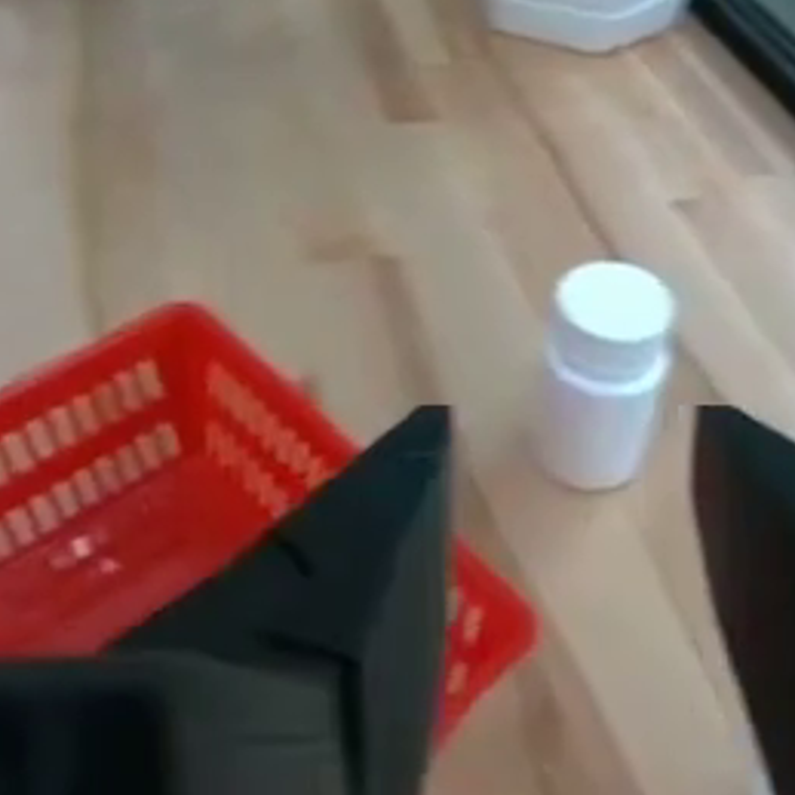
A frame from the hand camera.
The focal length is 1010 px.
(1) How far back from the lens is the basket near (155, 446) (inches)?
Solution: Roughly 12.4 in.
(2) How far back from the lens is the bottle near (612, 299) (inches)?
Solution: Roughly 12.0 in.
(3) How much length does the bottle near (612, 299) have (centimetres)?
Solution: Roughly 7.8 cm.
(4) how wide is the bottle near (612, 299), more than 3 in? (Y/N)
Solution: N.
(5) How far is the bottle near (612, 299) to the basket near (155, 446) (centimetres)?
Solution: Roughly 15.0 cm.
